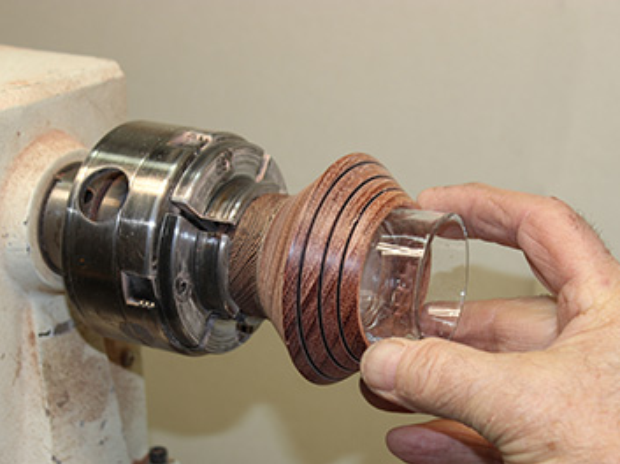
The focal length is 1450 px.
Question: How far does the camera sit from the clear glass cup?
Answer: ~57 centimeters.

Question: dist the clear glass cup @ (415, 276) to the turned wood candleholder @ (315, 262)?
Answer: ~5 centimeters.

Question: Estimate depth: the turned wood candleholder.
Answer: ~55 centimeters.

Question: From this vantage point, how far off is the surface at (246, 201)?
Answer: ~59 centimeters.

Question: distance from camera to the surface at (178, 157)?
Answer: ~58 centimeters.

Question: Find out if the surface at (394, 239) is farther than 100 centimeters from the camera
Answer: No.

